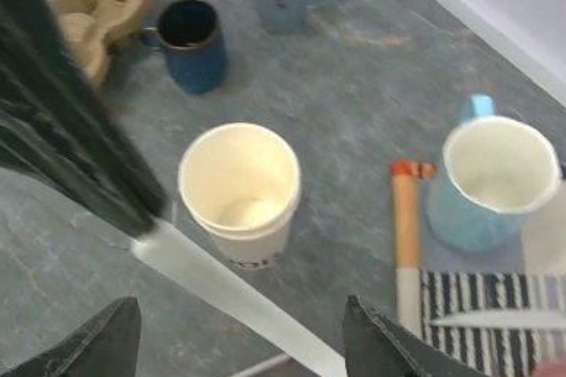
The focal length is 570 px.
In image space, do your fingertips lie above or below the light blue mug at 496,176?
The fingertips appear below the light blue mug at 496,176 in the image.
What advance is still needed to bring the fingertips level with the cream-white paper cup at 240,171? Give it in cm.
27.4 centimetres from the fingertips.
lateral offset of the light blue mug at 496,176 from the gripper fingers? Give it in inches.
Estimate: 8.4 inches to the right.
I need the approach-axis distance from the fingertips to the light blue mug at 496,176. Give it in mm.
That'd be 269 millimetres.
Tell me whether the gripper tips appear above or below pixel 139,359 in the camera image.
The gripper tips appear above pixel 139,359 in the camera image.
